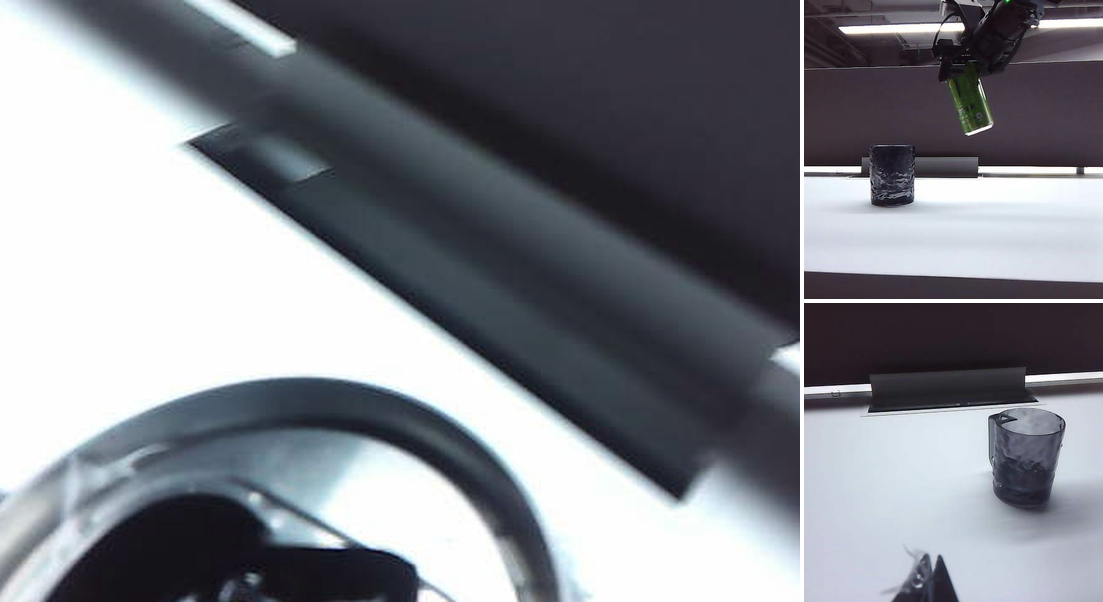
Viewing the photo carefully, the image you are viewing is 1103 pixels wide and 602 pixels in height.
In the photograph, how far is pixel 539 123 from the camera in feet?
1.523

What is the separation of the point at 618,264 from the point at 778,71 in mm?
129

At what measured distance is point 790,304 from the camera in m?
0.421

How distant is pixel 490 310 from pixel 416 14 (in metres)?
0.192

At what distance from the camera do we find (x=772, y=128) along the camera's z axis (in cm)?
37.9

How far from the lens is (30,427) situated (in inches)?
13.93

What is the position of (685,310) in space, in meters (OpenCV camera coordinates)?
(0.156, 0.005, 0.432)

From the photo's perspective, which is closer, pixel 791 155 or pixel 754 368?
pixel 791 155

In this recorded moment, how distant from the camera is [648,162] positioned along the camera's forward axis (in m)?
0.431

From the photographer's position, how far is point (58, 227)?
442mm

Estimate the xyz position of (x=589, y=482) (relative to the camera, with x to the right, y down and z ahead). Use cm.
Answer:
(9.2, 8.8, 38.7)

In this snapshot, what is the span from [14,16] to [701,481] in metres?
0.572

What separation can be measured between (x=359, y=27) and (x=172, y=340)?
0.252m

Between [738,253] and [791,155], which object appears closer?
[791,155]

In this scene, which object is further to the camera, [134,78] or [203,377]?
[134,78]

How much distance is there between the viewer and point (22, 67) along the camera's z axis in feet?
1.776

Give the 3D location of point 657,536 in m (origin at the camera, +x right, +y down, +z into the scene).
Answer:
(0.119, 0.109, 0.372)

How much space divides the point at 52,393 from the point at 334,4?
31.4cm

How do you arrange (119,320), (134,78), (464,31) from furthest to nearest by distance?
(134,78)
(464,31)
(119,320)

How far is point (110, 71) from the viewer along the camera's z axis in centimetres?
55.7

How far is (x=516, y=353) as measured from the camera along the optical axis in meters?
0.435

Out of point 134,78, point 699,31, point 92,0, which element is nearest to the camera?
point 699,31

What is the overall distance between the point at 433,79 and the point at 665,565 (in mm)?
313
